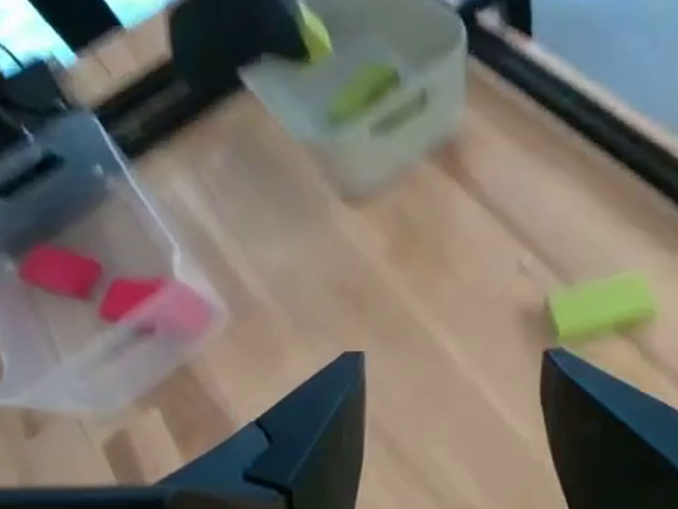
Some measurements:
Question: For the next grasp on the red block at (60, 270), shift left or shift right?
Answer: left

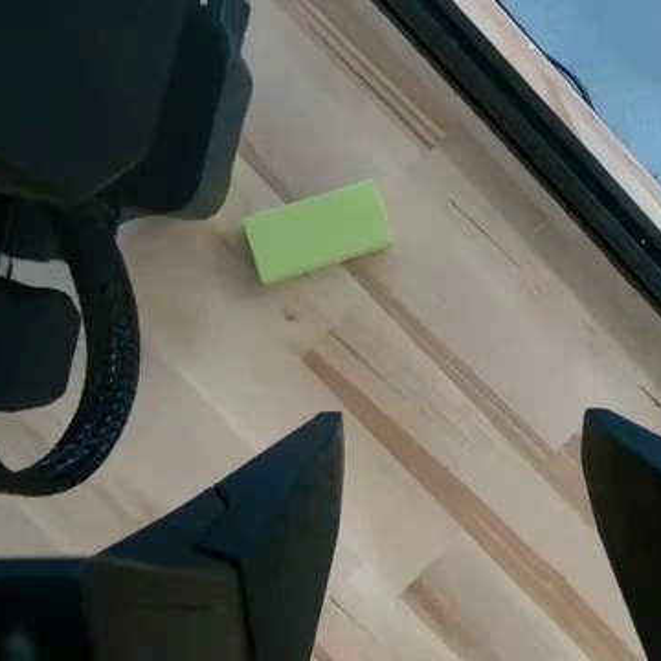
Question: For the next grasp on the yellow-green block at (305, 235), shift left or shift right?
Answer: left

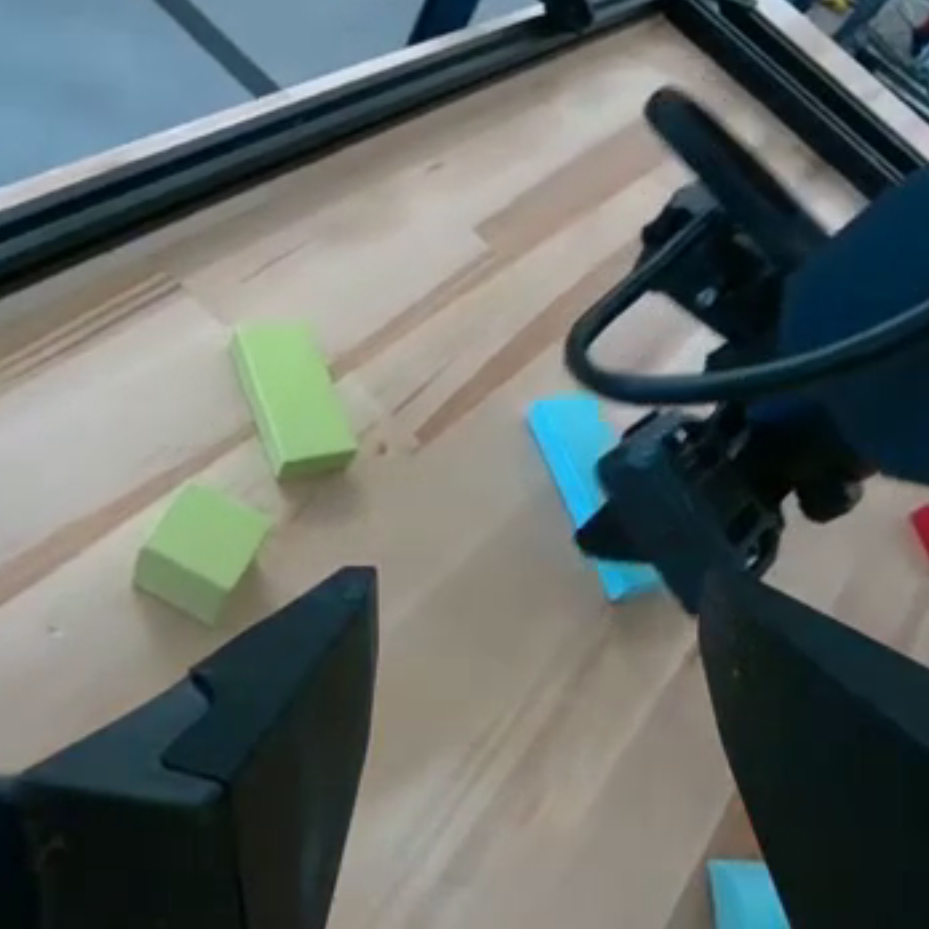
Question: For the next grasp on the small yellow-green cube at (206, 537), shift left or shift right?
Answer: left

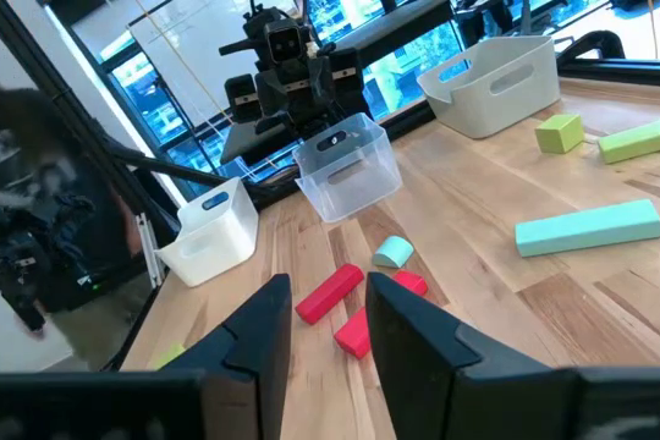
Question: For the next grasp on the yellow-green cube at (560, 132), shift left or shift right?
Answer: right

